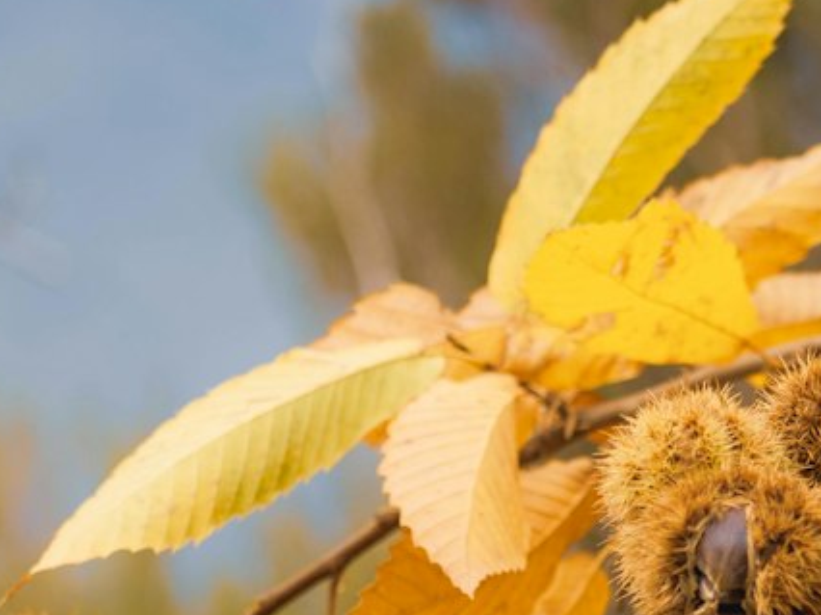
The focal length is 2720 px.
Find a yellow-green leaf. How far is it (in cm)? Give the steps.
Pixel: (245, 446)
Opposite edges: (33, 565), (438, 353)
Size in the image = √((438 − 33)² + (565 − 353)²) = 457 px
True size ≈ 10.6 cm
Depth = focal length × true size / size in the image = 2720 × 10.6 / 457 = 63.1 cm
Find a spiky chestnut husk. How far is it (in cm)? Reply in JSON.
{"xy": [820, 583], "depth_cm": 54.7}
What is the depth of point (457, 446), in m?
0.614
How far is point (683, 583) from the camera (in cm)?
57.7
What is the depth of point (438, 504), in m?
0.591
